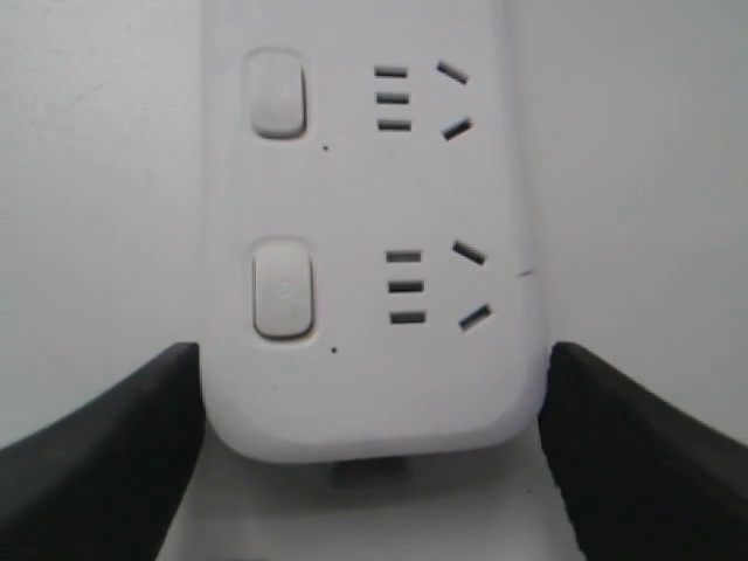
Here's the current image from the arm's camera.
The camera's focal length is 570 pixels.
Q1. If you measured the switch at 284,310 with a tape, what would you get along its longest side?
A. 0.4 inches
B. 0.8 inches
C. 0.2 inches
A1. B. 0.8 inches

